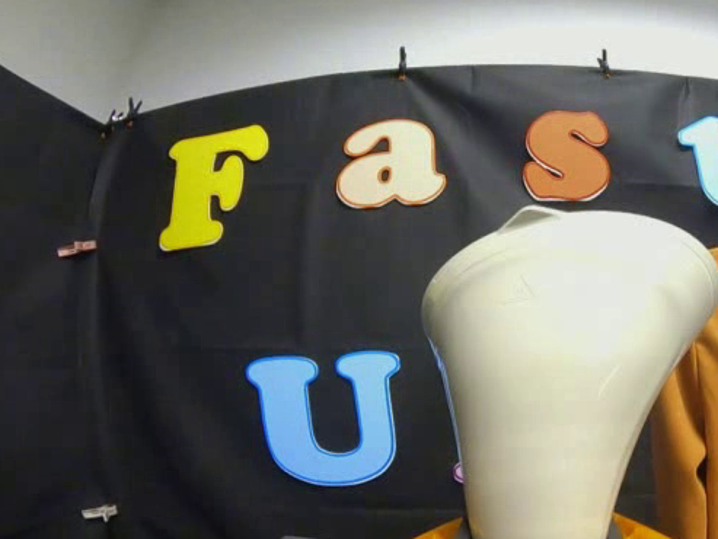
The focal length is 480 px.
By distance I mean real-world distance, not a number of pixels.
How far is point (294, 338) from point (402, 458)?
0.361m

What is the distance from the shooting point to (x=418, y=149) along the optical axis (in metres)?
1.042

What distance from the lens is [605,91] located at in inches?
39.34

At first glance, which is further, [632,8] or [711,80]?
[632,8]

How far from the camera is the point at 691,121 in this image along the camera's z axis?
94.0cm

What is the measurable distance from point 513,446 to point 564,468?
15 millimetres

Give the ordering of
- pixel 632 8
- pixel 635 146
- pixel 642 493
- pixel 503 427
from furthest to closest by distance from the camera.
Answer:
pixel 632 8, pixel 635 146, pixel 642 493, pixel 503 427

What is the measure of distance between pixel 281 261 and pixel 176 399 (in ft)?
1.453

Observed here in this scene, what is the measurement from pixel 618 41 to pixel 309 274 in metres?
1.079

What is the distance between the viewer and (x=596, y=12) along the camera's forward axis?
3.586ft

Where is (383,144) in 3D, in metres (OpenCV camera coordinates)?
(0.040, -0.322, 1.059)

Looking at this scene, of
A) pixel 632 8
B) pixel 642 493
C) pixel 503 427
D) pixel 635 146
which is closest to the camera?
pixel 503 427

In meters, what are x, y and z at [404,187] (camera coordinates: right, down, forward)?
(0.091, -0.204, 1.029)

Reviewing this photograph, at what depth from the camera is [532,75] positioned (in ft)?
3.412

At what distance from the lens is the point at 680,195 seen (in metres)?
0.906

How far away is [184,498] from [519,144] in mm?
1240

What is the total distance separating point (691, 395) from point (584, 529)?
14.53 inches

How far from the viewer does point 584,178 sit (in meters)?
0.959

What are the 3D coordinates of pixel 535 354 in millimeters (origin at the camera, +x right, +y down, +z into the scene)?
(47, 26, 120)

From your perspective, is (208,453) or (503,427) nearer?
(503,427)

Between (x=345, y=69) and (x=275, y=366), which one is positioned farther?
(x=345, y=69)

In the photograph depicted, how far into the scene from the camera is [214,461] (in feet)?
3.256

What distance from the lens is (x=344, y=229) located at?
103.2cm
